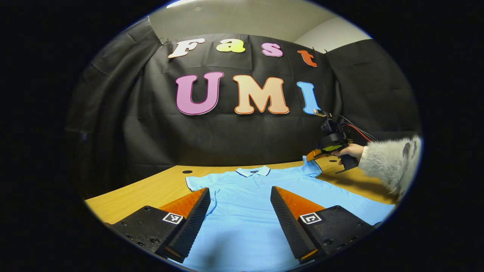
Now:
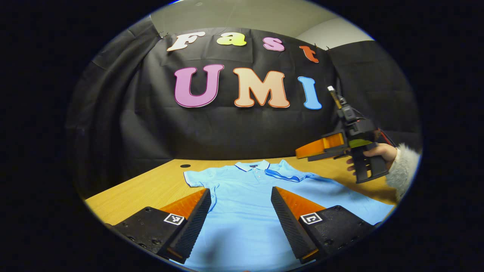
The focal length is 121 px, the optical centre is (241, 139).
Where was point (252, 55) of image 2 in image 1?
[251, 62]
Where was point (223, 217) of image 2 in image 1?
[222, 219]
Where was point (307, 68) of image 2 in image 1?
[306, 73]
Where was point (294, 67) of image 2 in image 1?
[293, 72]
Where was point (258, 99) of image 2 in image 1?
[258, 105]
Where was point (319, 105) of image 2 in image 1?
[318, 110]
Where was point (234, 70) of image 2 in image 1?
[234, 77]
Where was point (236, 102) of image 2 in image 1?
[236, 109]
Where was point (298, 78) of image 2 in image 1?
[297, 83]
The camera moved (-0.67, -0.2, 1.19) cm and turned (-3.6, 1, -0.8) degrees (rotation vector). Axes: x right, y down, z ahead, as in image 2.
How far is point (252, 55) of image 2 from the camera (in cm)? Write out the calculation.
In image 1: (251, 62)
Lens distortion: too large to triangulate
Depth ≈ 61.2 cm
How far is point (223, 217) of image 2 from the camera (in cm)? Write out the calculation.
In image 1: (222, 219)
Lens distortion: too large to triangulate
Depth ≈ 17.9 cm
